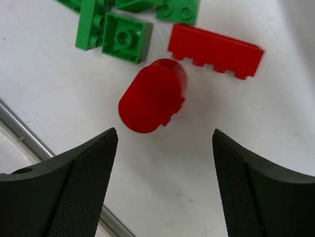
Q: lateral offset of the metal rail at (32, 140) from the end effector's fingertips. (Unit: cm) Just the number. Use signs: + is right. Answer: -16.4
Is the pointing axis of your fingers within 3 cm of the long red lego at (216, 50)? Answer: no
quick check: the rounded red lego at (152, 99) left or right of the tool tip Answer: left
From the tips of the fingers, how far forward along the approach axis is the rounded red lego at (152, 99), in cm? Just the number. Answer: 3.0
